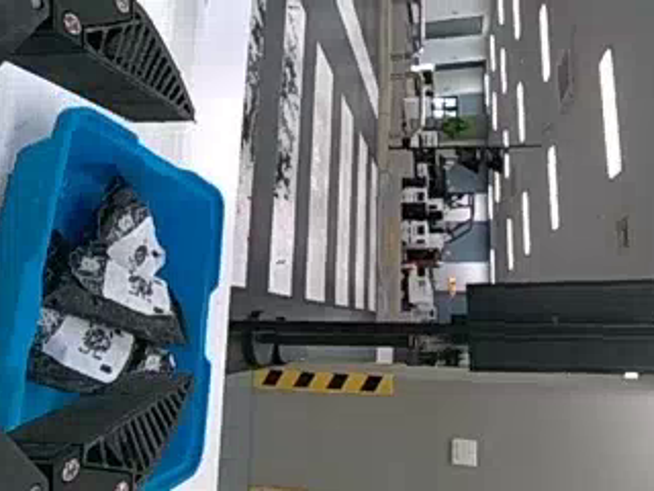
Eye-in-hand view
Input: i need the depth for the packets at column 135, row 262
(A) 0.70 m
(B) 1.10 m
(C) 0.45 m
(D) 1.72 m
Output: C
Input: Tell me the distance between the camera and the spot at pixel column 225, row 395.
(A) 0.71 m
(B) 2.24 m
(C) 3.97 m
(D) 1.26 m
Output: B
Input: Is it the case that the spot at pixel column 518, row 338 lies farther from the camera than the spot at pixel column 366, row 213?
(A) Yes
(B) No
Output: B
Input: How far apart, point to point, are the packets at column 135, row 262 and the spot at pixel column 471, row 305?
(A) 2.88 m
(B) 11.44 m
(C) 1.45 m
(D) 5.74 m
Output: C
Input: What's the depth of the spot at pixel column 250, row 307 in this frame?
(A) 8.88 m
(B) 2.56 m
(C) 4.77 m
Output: B
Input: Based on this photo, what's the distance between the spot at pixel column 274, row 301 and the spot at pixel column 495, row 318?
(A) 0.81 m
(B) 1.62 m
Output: B
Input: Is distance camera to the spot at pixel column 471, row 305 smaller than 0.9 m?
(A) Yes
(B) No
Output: B
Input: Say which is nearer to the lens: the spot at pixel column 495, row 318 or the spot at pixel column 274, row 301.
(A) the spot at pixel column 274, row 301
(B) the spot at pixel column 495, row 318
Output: B
